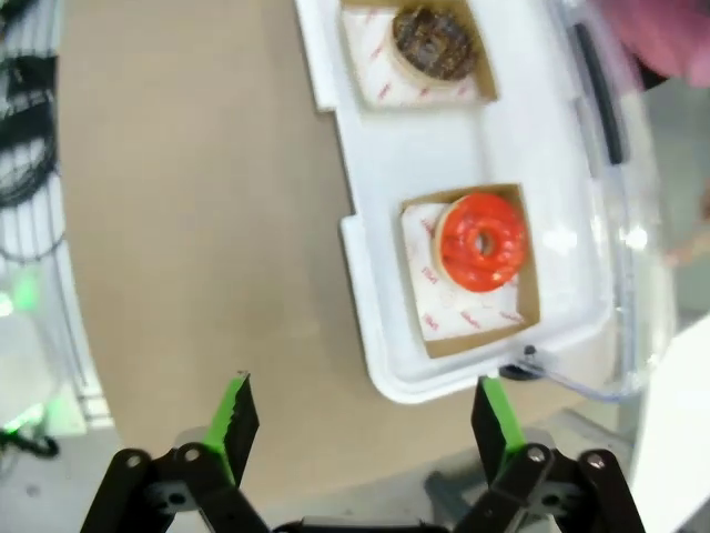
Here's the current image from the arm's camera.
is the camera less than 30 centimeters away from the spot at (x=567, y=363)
Nope
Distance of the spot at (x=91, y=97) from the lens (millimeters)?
I'd estimate 301 millimeters.
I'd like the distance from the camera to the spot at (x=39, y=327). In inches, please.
16.1 inches from the camera.
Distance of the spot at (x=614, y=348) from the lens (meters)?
Close to 0.461 meters.
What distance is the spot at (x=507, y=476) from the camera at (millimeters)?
Somewhere near 81 millimeters.
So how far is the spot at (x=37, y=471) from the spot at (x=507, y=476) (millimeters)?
My estimate is 1412 millimeters.
